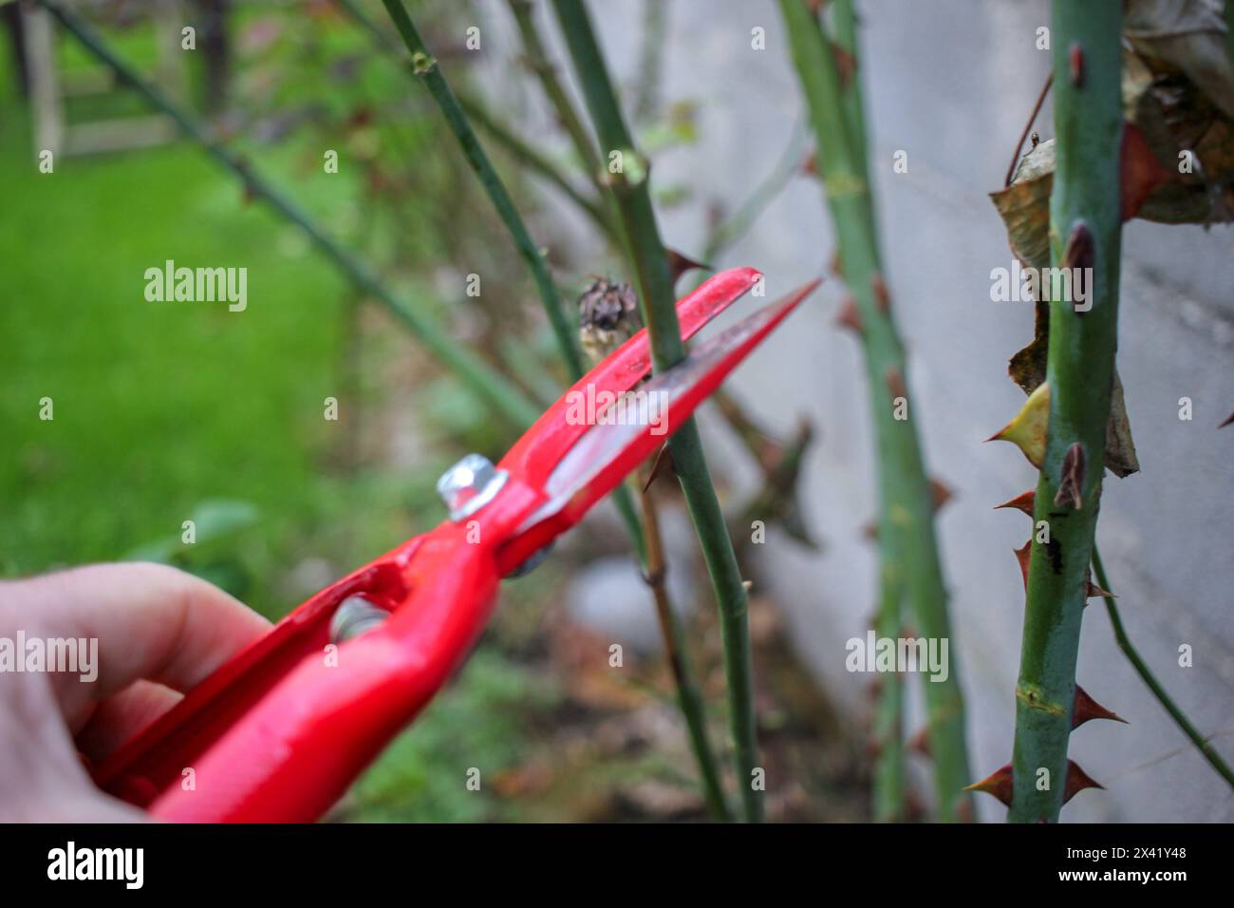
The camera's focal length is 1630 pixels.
Input: With the gripper opened to 2 cm, will the red thorn at <1138, 171> fit between the fingers?
a: Yes
b: No
Output: a: Yes
Input: Which would need a longer box to fit in, the shears' cutting blade at <650, 416> or the red thorn at <1138, 171>?
a: the shears' cutting blade
b: the red thorn
Output: a: the shears' cutting blade
Input: The red thorn at <1138, 171> to the shears' cutting blade at <650, 416>, how far?
a: 5.7 cm
b: 13.1 cm
c: 8.6 cm
Output: c: 8.6 cm
